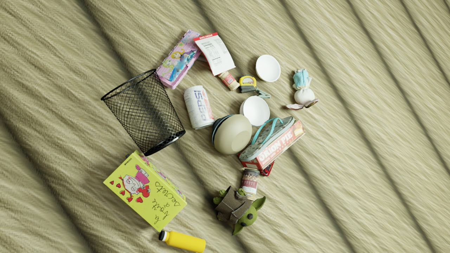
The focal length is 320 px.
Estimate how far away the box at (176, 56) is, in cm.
110.8
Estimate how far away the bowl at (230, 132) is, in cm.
109.2
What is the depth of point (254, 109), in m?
1.152
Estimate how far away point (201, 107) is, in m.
1.053
